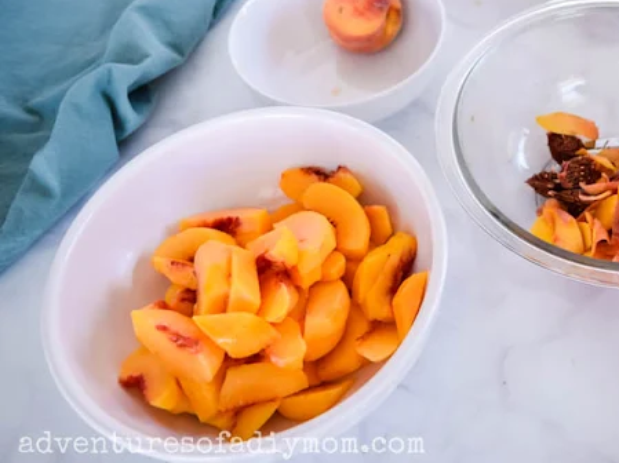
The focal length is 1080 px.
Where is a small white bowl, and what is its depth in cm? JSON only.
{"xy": [312, 55], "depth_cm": 93.7}
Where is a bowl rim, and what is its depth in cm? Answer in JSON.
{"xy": [305, 429], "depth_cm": 63.1}
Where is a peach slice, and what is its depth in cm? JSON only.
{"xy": [178, 343], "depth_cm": 66.6}
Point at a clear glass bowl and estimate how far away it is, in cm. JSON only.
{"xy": [618, 95], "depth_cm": 83.2}
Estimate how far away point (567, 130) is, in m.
0.80
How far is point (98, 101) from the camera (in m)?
0.85
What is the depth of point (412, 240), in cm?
73.1
